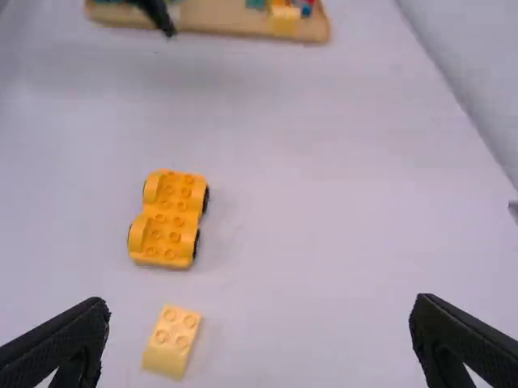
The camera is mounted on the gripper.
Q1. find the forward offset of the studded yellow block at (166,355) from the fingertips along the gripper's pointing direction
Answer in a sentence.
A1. The forward distance from the fingertips along the gripper's pointing direction to the studded yellow block at (166,355) is 9.1 cm.

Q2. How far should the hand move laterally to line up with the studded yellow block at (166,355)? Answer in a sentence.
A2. To line the gripper up with the studded yellow block at (166,355), it needs to move 7.2 cm to the left.

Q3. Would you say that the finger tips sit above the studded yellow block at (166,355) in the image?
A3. Yes.

